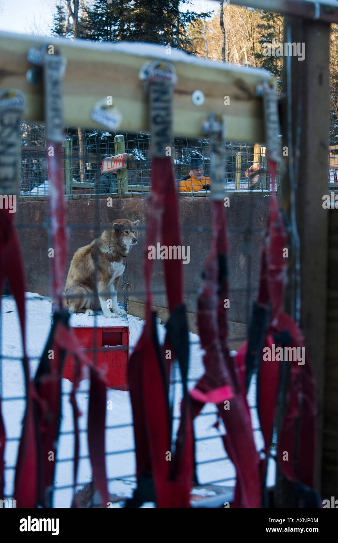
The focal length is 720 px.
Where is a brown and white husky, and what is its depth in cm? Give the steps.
Pixel: (105, 273)
Edges: (80, 312), (125, 218)
Apparent size = √((125 - 80)² + (312 - 218)²) = 104 px
Physical size ≈ 58.4 cm
Depth = focal length × physical size / apparent size = 720 × 58.4 / 104 = 404.3 cm
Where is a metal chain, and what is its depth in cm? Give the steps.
Pixel: (125, 287)
Edges: (125, 259), (127, 314)
Apparent size = √((127 - 125)² + (314 - 259)²) = 55 px
Physical size ≈ 32.8 cm
Depth = focal length × physical size / apparent size = 720 × 32.8 / 55 = 429.4 cm
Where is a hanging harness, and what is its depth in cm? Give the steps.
Pixel: (57, 339)
Edges: (50, 505), (54, 52)
Apparent size = √((54 - 50)² + (505 - 52)²) = 453 px
Physical size ≈ 89.2 cm
Depth = focal length × physical size / apparent size = 720 × 89.2 / 453 = 141.8 cm
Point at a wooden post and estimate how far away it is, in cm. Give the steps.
Pixel: (309, 207)
Edges: (294, 504), (309, 21)
Apparent size = √((309 - 294)² + (504 - 21)²) = 483 px
Physical size ≈ 106.1 cm
Depth = focal length × physical size / apparent size = 720 × 106.1 / 483 = 158.2 cm
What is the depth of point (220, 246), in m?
1.479
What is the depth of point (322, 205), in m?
1.588
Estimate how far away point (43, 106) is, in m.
1.419
